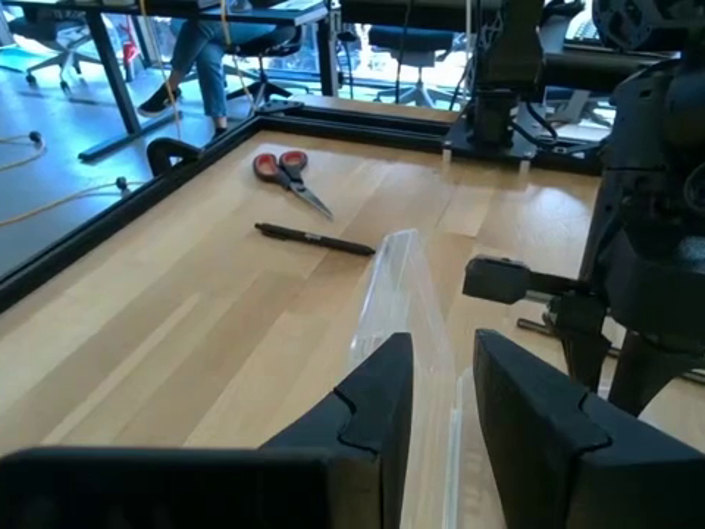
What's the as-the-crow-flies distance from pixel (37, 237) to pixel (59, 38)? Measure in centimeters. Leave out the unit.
298.4
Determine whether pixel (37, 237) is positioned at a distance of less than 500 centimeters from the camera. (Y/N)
Y.
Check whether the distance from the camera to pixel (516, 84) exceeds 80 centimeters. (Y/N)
N.
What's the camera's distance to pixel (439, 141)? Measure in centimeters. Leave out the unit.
69.9
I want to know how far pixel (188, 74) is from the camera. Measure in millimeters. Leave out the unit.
3115
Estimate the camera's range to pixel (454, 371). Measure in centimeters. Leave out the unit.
37.5
